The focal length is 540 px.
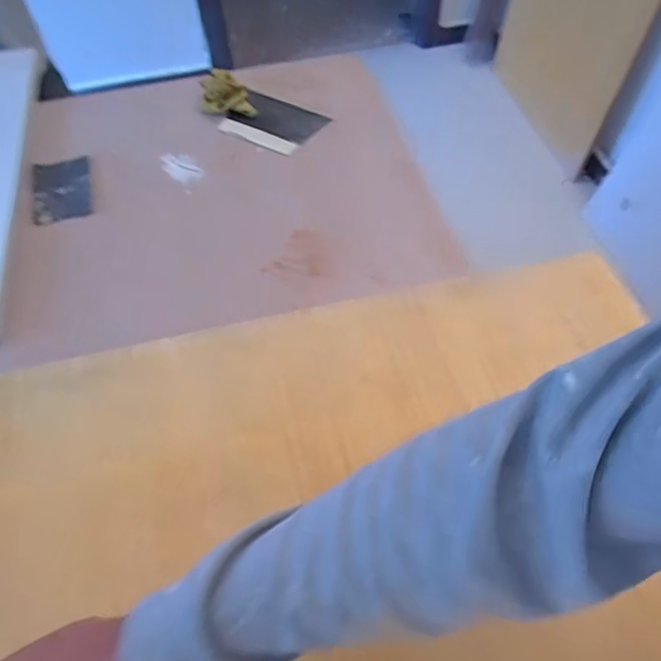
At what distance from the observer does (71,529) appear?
18.82 inches

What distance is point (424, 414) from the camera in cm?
53.2

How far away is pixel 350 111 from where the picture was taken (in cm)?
79.7

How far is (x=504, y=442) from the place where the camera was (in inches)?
10.37

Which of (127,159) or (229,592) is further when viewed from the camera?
(127,159)

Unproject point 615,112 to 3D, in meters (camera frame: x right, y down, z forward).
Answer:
(0.884, -0.677, 1.684)

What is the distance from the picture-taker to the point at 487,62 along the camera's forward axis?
249.7cm

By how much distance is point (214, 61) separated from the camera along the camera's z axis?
2.176m

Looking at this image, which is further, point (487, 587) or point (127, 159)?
point (127, 159)

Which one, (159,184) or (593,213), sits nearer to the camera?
(159,184)

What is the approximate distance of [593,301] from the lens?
1.928 feet

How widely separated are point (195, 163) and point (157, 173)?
0.054 m

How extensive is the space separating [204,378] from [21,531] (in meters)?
0.205

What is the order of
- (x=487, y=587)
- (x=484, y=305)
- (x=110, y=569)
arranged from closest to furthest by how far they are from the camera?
(x=487, y=587) < (x=110, y=569) < (x=484, y=305)

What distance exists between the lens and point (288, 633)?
30.4cm

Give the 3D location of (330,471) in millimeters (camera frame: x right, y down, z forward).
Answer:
(0, 129, 496)

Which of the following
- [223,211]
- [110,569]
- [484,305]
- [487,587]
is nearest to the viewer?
[487,587]

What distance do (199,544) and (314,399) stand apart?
16.5 centimetres

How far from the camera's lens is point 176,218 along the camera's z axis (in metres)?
0.679

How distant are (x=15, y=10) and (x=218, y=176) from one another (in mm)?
564

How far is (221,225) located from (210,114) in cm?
23.1

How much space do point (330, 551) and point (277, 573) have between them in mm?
33

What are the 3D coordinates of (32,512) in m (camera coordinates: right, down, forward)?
(-0.267, 0.163, 0.486)
